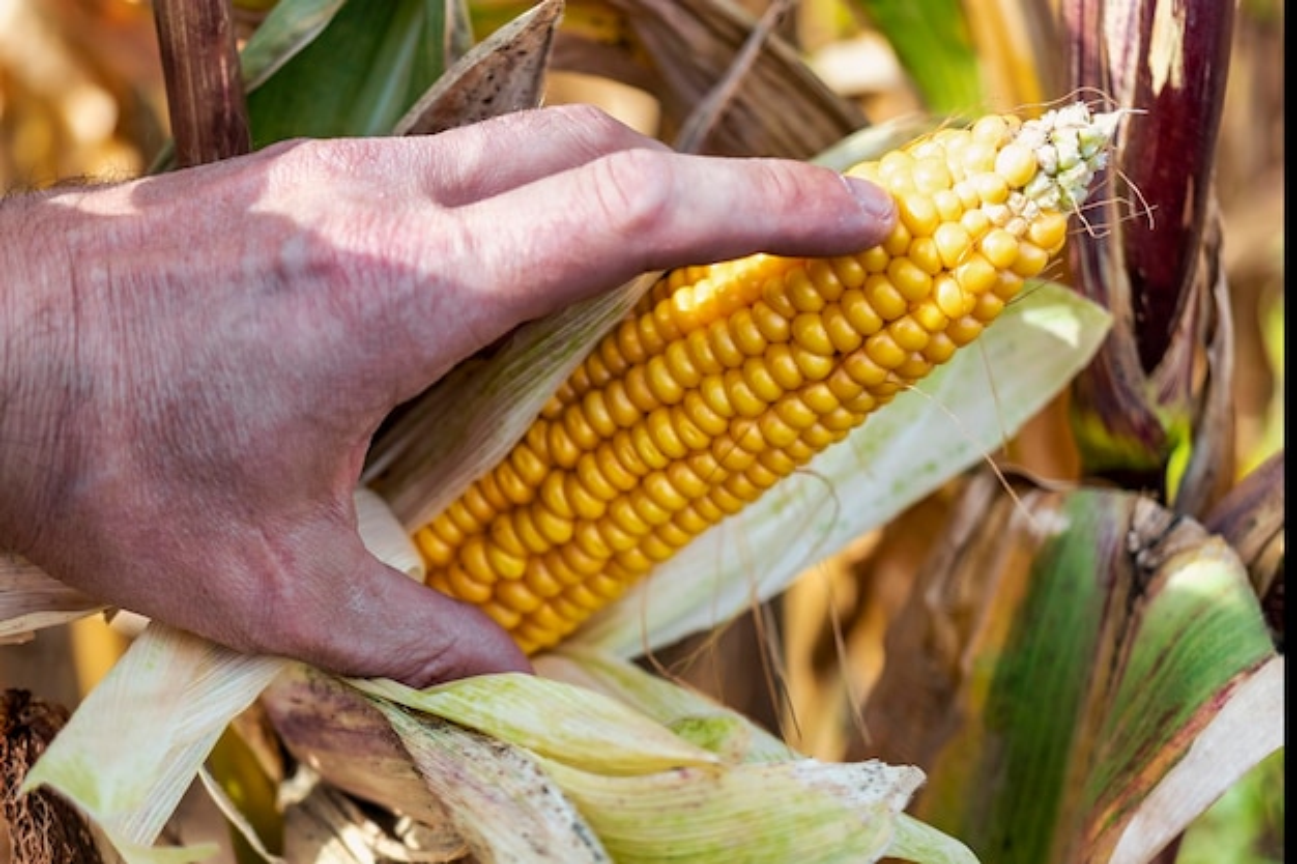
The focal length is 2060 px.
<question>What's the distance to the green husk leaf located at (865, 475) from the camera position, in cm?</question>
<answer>47.7 cm.</answer>
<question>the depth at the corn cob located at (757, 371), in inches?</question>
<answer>15.2 in.</answer>
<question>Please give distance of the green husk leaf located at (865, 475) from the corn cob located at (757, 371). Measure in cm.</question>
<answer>9.8 cm.</answer>
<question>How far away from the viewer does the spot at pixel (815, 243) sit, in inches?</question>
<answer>14.4 in.</answer>
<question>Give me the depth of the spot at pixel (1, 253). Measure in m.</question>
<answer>0.361 m.</answer>
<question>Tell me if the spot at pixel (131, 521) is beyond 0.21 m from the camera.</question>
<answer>Yes.</answer>
